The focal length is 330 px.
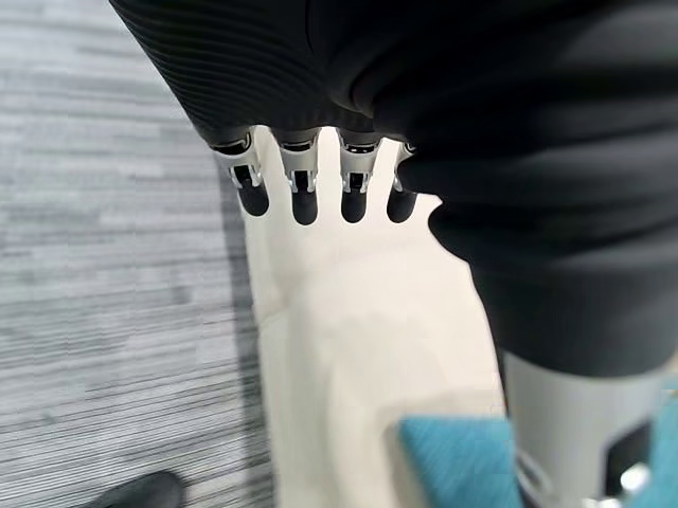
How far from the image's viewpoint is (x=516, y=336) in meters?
0.060

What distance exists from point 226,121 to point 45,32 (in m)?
1.250

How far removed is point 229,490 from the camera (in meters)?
0.595

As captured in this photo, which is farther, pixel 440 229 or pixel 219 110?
pixel 219 110

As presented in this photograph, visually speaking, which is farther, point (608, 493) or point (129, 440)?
point (129, 440)

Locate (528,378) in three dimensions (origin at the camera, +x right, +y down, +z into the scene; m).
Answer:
(0.034, 0.020, 0.062)

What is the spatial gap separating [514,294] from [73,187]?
928mm

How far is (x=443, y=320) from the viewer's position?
324mm

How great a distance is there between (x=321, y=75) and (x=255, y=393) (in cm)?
68.9

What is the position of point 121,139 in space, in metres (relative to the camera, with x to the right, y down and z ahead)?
(-0.546, -0.326, 0.808)

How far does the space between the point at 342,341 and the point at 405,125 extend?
259 mm

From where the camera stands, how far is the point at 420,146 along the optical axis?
2.44 inches

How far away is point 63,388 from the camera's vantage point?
0.578 meters

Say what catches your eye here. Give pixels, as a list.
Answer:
- grey striped carpet floor (96,318)

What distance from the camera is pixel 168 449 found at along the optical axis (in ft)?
1.941

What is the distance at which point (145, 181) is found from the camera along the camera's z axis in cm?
78.5

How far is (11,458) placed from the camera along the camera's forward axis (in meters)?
0.525

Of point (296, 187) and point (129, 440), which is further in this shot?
point (129, 440)
